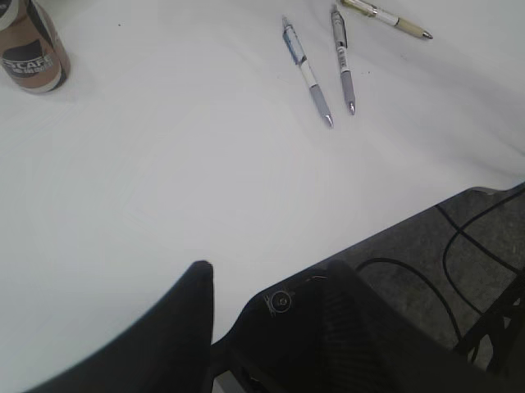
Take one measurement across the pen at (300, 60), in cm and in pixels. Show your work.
Real size ≈ 14.9 cm
Edges: (282, 19), (330, 127)
Size in pixels = √((330 - 282)² + (127 - 19)²) = 118 px
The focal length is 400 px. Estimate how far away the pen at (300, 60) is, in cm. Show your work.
Distance from the camera = focal length · real size / size in pixels = 400 · 14.9 / 118 = 50.5 cm
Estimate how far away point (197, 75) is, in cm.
45.9
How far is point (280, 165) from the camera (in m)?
0.46
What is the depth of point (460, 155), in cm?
51.6
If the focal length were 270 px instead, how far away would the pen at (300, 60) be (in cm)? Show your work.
Distance from the camera = focal length · real size / size in pixels = 270 · 14.9 / 118 = 34.1 cm
